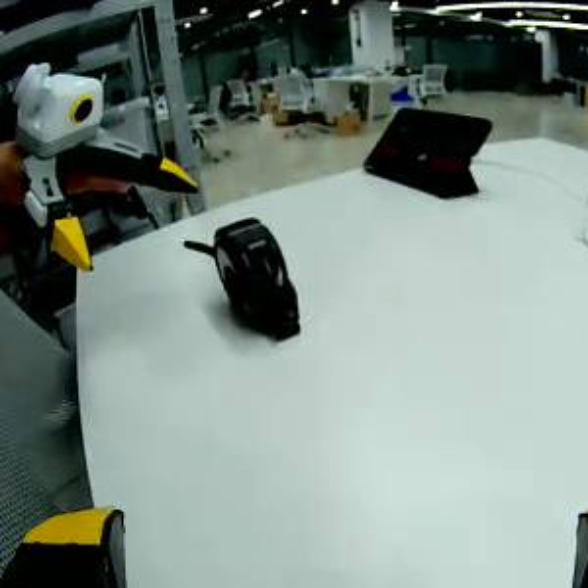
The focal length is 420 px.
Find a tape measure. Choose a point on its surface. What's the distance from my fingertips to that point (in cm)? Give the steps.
Where the fingertips would meet: at (363, 502), depth ≈ 12.5 cm
Tape measure: at (255, 273), depth ≈ 33.1 cm
Forward = object depth - fingertip depth = 33.1 - 12.5 = 20.6 cm
Right of the fingertips ≈ -8.1 cm
Down from the fingertips ≈ -9.4 cm
Straight-line distance = sqrt(forward^2 + right^2 + down^2) = sqrt(20.6^2 + (-8.1)^2 + (-9.4)^2) = 24.0 cm
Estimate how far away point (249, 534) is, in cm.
20.0
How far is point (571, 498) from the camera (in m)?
0.198
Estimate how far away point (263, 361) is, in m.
0.321
